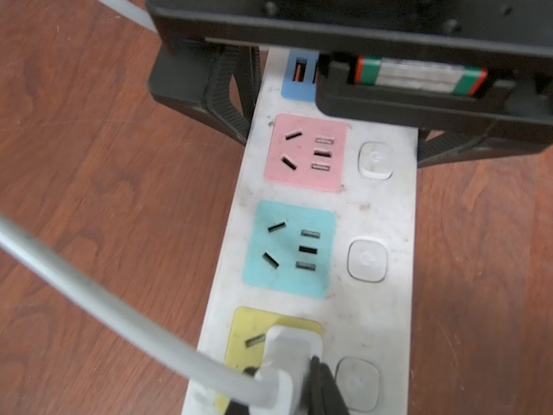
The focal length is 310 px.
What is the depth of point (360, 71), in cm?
7.8
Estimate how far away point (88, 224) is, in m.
0.16
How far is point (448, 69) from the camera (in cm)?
7.2
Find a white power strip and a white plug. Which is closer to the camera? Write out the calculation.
White power strip: at (361, 315), depth ≈ 11.1 cm
White plug: at (291, 373), depth ≈ 7.5 cm
Depths: 7.5 < 11.1
Closer: white plug
